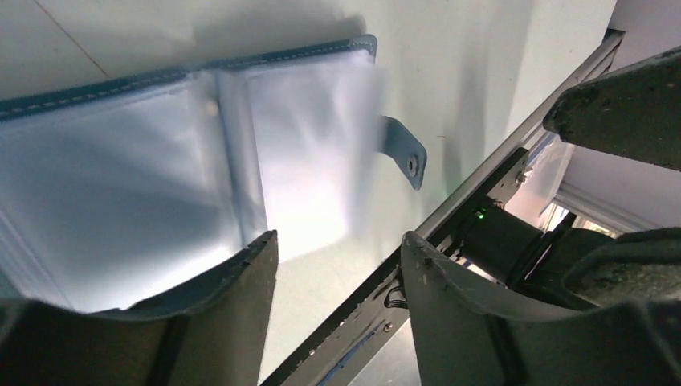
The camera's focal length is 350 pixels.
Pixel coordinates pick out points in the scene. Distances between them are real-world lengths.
d(the spot at pixel (323, 190), the spot at pixel (503, 59)): 18.5 cm
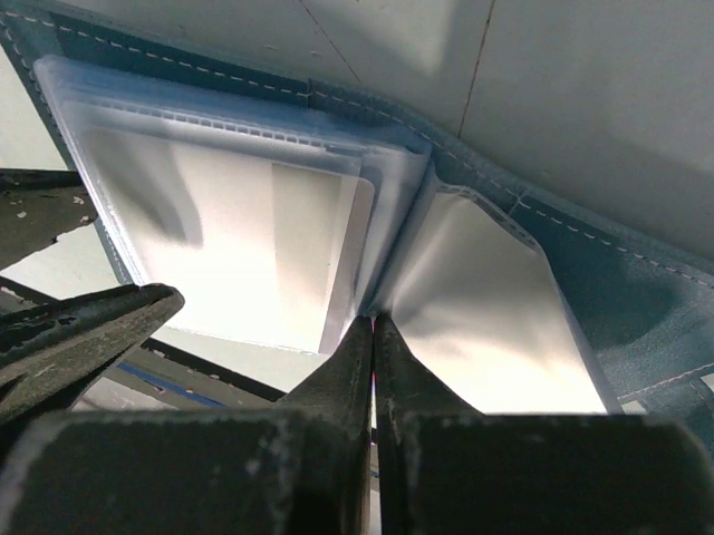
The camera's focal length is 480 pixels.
d(the spot at pixel (591, 223), the spot at pixel (175, 354)): 25.0 cm
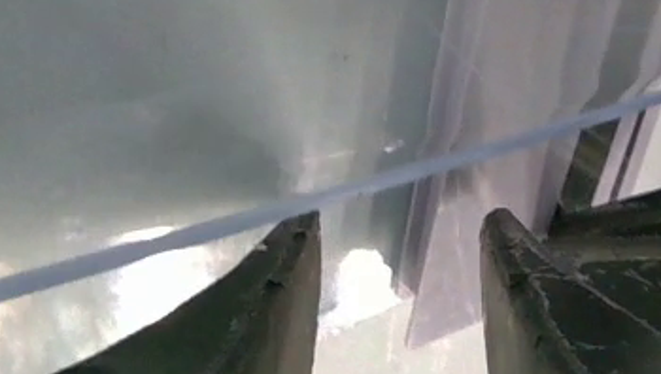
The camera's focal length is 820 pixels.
d(the spot at pixel (295, 229), the spot at pixel (592, 242)): 6.0 cm
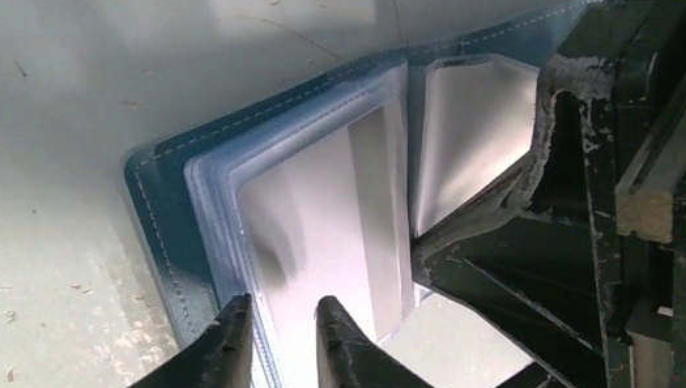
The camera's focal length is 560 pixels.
d(the spot at pixel (224, 41), the spot at pixel (367, 200)): 5.9 cm
